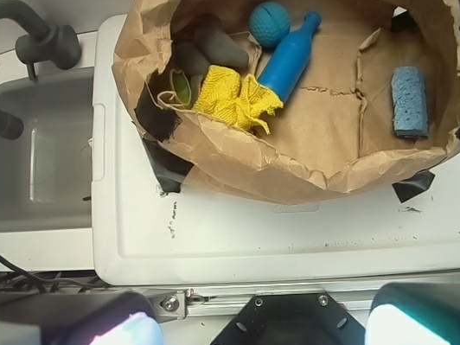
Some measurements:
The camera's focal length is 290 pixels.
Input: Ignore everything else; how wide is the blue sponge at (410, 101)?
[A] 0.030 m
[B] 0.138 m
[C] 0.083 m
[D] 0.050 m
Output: [A]
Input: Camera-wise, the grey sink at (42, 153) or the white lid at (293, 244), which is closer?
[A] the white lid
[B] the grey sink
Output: [A]
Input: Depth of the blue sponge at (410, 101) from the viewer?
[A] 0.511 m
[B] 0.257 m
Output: [B]
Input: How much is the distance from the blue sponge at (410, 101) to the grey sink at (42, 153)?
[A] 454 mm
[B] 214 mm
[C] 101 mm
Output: [A]
